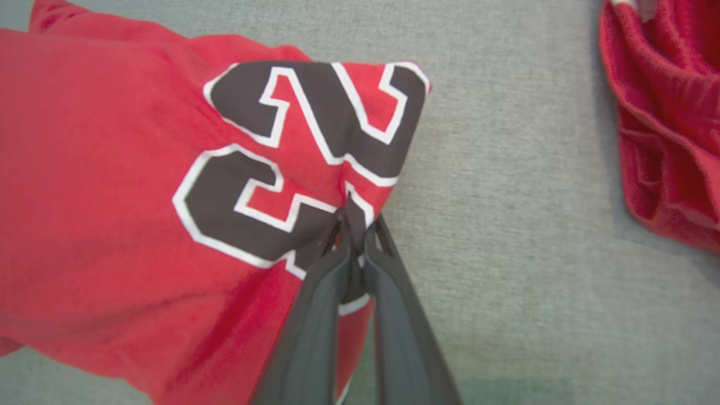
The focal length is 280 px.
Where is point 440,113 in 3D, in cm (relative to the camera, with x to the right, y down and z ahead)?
(3.7, -4.0, 12.3)

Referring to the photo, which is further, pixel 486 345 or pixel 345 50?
pixel 345 50

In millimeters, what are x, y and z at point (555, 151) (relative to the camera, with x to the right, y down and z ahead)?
(85, -22, 117)

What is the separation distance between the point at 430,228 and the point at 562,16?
134mm

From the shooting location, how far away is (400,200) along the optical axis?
11.5 cm

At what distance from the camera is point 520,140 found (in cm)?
11.9

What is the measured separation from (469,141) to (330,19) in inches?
3.75

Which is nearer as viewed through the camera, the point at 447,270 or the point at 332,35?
the point at 447,270

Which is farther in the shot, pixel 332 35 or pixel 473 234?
pixel 332 35

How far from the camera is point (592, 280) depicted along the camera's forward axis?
10.6 cm

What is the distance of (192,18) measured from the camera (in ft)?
0.484

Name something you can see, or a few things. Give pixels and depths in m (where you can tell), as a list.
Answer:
- red cloth (663, 112): 0.097 m
- garment (140, 197)

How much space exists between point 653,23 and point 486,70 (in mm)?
71

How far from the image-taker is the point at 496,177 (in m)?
0.116

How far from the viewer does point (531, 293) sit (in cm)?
10.6

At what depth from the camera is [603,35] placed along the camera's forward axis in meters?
0.124

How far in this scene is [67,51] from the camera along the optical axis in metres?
0.124

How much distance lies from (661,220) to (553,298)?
50mm
